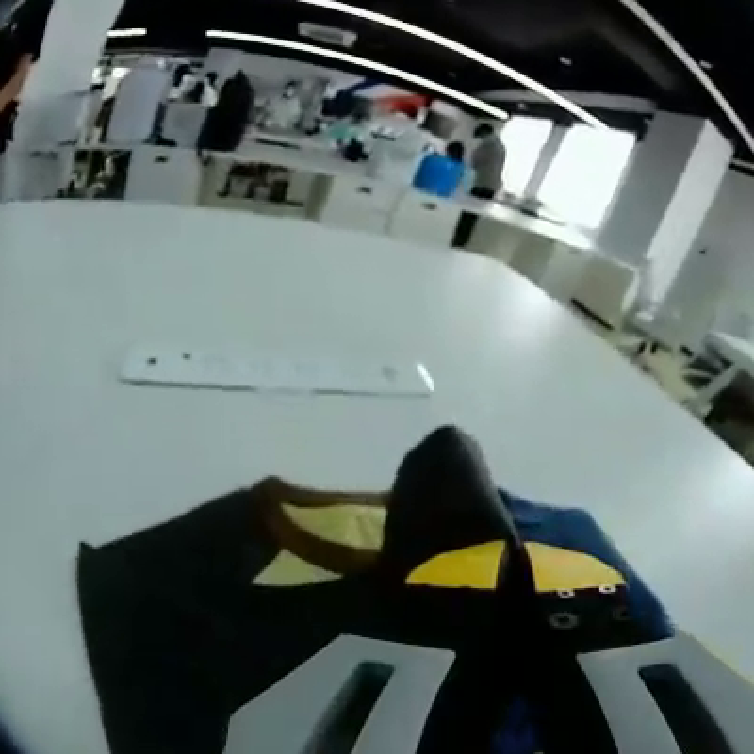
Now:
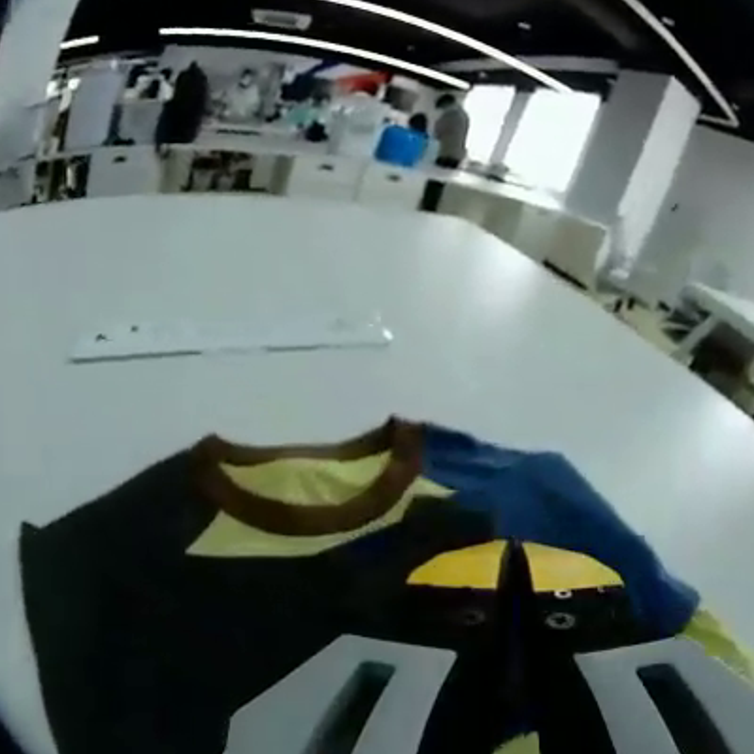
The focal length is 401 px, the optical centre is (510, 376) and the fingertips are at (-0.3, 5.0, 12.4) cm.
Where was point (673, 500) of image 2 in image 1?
[682, 546]
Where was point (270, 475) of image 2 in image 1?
[329, 519]
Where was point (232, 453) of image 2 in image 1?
[293, 495]
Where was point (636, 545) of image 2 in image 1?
[646, 597]
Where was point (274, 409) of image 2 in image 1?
[321, 452]
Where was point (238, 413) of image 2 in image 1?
[293, 455]
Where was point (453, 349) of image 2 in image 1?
[478, 379]
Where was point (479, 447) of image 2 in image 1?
[514, 502]
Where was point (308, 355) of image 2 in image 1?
[355, 401]
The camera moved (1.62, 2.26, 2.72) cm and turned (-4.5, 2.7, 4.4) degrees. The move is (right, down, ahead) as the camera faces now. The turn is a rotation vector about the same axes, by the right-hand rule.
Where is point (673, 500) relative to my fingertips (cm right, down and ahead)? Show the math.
Match in image 1: (682, 546)
Lens distortion: too large to triangulate
Estimated depth ≈ 28.8 cm
Right of the camera ≈ 12.9 cm
Down from the camera ≈ 9.8 cm
From the fingertips = (right, down, depth) − fingertips = (12.9, 9.8, 28.8) − (-0.3, 5.0, 12.4) = (13.2, 4.8, 16.4) cm
Between the fingers? no
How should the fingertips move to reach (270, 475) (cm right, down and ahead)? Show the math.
Match in image 1: (329, 519)
Lens distortion: too large to triangulate
Estimated depth ≈ 17.9 cm
Right of the camera ≈ -12.7 cm
Down from the camera ≈ 5.2 cm
From the fingertips = (right, down, depth) − fingertips = (-12.7, 5.2, 17.9) − (-0.3, 5.0, 12.4) = (-12.4, 0.2, 5.5) cm
Between the fingers? no
